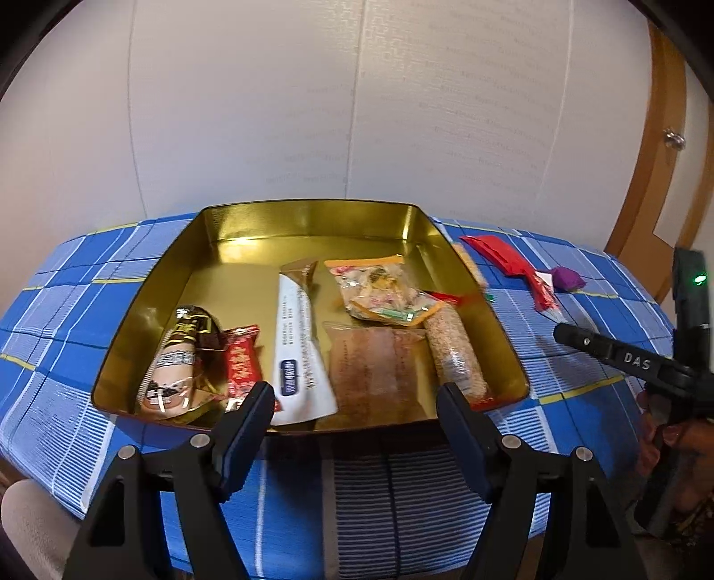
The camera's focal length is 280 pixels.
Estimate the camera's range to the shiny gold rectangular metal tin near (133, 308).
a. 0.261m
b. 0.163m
b. 0.163m
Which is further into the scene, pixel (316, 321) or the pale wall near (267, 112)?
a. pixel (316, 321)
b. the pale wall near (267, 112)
b. the pale wall near (267, 112)
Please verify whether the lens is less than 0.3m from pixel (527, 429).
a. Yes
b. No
a. Yes
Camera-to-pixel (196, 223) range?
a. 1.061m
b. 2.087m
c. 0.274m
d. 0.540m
c. 0.274m
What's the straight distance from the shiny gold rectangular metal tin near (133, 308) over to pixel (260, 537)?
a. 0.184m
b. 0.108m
a. 0.184m
